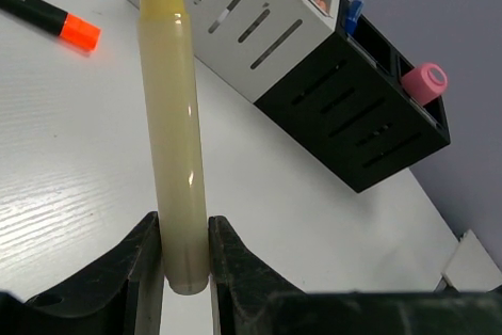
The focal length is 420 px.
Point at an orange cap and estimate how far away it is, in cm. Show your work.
Location: (78, 32)
Edge pixels: (64, 25), (97, 42)
Span in pixels = sqrt((97 - 64)^2 + (42 - 25)^2) = 37 px
Physical span: about 3.1 cm
Depth = focal length * physical span / span in pixels = 420 * 3.1 / 37 = 35.2 cm
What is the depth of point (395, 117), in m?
0.46
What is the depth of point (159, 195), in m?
0.12
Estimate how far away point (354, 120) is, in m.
0.48
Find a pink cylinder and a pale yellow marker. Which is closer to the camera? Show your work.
Pink cylinder: at (424, 82), depth: about 46.4 cm
Pale yellow marker: at (165, 47), depth: about 11.0 cm
Comparison: 11.0 < 46.4
Closer to the camera: pale yellow marker
